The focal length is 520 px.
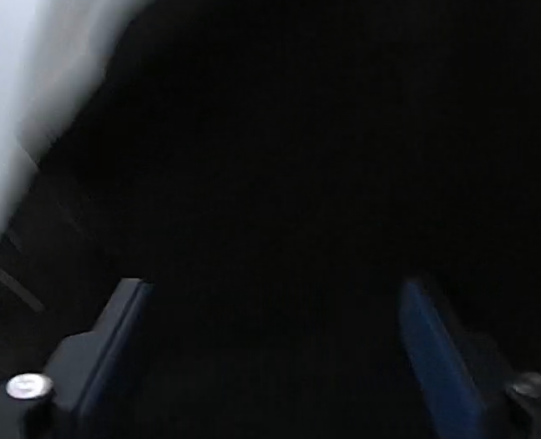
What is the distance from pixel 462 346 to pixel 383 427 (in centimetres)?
5.3

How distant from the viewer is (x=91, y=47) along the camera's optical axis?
0.367 m

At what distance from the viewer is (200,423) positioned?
17.7 centimetres

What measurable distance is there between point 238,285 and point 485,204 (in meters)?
0.087

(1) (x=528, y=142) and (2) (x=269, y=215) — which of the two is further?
(2) (x=269, y=215)

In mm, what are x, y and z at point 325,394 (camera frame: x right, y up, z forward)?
(16, -53, 149)

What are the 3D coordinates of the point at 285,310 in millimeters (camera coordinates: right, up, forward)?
(5, -29, 164)

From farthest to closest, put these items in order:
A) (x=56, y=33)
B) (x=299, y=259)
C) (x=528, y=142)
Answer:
(x=56, y=33)
(x=299, y=259)
(x=528, y=142)

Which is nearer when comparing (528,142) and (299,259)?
(528,142)

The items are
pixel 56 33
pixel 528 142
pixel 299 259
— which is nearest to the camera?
pixel 528 142

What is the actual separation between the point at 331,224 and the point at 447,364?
70mm

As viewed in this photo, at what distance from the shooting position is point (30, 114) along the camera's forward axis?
0.465m

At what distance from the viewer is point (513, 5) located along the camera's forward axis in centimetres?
11.9

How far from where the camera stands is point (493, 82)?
0.400ft

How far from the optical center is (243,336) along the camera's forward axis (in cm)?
17.3

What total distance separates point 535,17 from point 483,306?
75 mm

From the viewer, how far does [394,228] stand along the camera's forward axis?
0.457 ft

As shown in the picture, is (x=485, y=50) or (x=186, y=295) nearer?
(x=485, y=50)

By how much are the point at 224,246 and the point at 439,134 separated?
3.29 inches

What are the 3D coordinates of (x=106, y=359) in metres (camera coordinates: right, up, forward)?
(-0.031, -0.028, 0.095)

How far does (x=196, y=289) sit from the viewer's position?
0.185 m

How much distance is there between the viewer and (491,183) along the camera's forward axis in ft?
0.396

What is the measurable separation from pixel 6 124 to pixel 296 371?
149.7 centimetres
